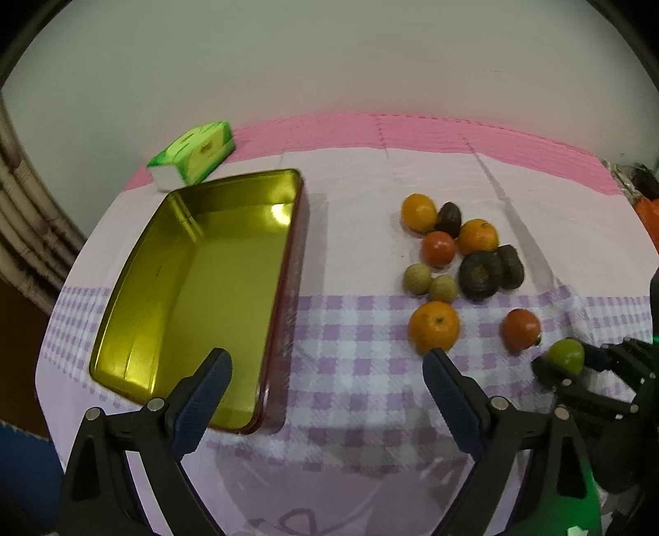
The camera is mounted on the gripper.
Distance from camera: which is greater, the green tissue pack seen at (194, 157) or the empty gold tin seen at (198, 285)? green tissue pack
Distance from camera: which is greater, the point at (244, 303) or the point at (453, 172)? point at (453, 172)
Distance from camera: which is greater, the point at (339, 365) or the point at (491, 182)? point at (491, 182)
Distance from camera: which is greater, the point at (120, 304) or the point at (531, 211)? point at (531, 211)
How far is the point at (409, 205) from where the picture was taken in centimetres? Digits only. 22.5
